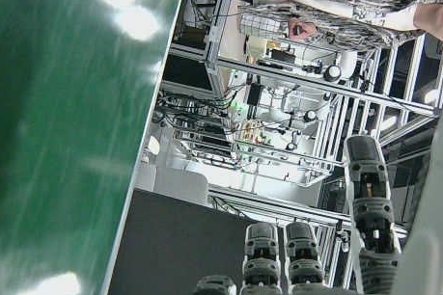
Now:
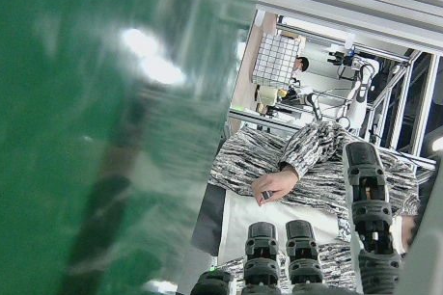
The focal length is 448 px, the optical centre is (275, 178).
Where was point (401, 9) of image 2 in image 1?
out of view
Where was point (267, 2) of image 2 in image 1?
out of view
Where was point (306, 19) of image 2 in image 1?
out of view
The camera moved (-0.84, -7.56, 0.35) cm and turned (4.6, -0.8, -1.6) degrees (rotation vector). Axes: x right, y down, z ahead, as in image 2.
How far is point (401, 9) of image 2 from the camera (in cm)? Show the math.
In image 1: out of view, so can't triangulate
Estimated depth ≈ 49.5 cm
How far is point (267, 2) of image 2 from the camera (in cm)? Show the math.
In image 1: out of view, so can't triangulate
Estimated depth ≈ 50.3 cm
